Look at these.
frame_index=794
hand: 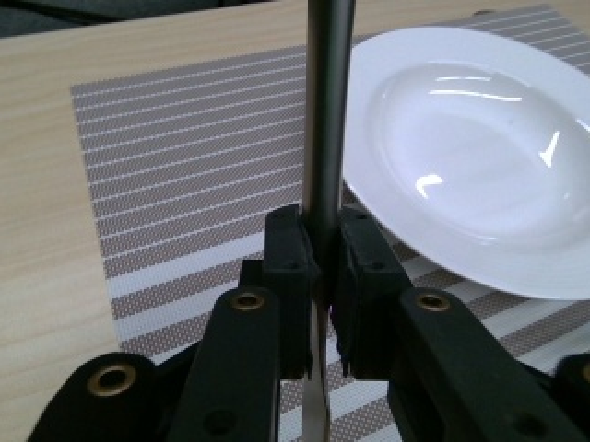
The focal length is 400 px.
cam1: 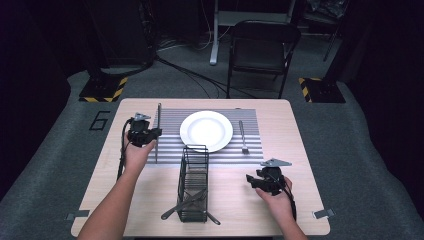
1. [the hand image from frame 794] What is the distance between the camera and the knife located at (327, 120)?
0.082 meters.
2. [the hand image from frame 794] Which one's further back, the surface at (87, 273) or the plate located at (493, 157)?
The plate located at (493, 157).
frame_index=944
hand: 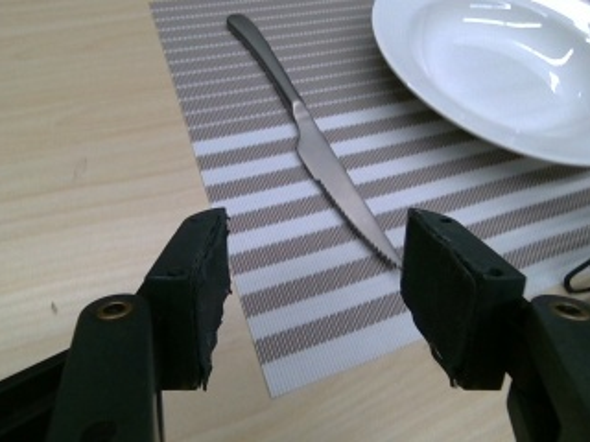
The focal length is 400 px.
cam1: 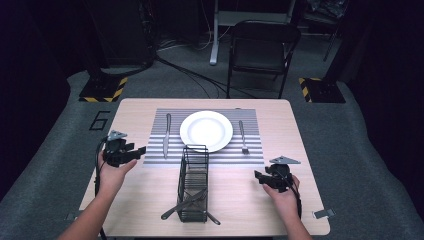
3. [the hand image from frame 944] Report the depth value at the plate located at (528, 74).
0.312 meters.
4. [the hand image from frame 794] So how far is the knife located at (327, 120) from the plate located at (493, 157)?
0.227 meters.
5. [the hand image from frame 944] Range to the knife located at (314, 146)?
0.249 meters.
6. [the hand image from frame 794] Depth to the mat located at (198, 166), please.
0.245 meters.
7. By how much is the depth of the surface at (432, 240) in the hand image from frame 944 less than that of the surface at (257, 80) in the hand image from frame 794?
0.205 meters.
